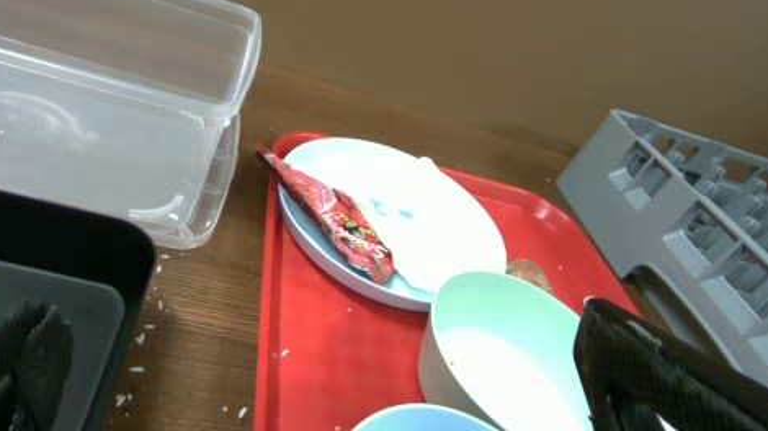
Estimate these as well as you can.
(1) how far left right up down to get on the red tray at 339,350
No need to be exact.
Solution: right by 0 in / down by 7 in
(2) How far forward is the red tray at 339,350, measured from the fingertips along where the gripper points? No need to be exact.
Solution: ~6 in
